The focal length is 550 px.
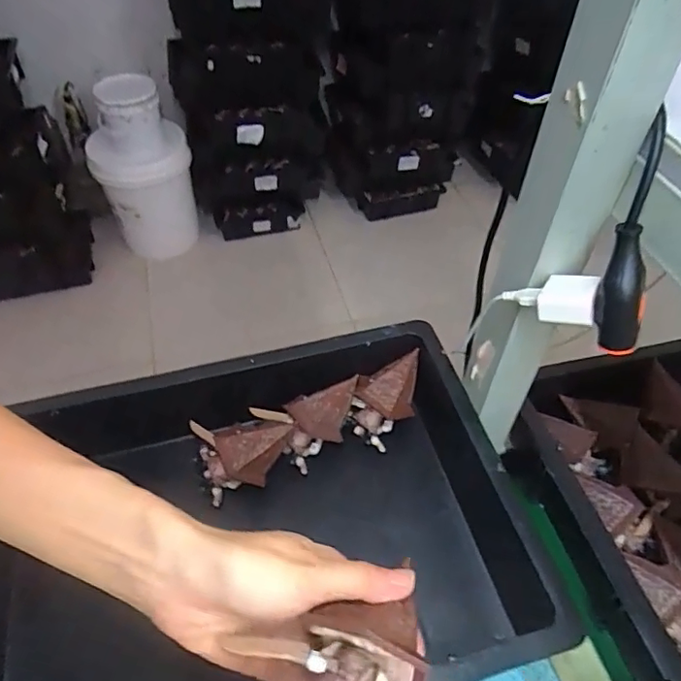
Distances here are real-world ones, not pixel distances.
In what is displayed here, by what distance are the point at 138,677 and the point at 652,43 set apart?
581 millimetres

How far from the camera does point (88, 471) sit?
286 millimetres

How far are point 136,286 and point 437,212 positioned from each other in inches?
40.42

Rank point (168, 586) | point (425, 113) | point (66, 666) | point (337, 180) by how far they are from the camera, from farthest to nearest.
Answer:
point (337, 180), point (425, 113), point (66, 666), point (168, 586)

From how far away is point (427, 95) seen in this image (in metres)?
1.577

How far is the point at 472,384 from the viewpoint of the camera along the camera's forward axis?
48.8 cm

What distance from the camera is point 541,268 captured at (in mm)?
360

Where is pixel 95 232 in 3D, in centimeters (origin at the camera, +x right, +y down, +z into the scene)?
(-77.8, -34.4, 173.5)

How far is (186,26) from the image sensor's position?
4.579ft

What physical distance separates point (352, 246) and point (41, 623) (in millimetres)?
1636

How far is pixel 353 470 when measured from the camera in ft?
1.789

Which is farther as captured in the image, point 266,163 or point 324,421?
point 266,163

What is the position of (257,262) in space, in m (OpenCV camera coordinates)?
(-0.279, -0.263, 1.838)

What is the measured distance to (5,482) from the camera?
280mm

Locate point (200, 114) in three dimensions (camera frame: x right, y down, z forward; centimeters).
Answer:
(-39.5, -63.6, 154.0)

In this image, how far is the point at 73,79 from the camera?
1560 millimetres

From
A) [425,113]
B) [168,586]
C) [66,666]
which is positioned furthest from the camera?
[425,113]

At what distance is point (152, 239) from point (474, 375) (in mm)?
1353

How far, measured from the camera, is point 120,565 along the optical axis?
0.868ft

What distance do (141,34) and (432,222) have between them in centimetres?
102.9

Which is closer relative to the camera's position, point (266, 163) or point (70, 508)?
point (70, 508)

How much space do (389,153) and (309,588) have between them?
163.8cm
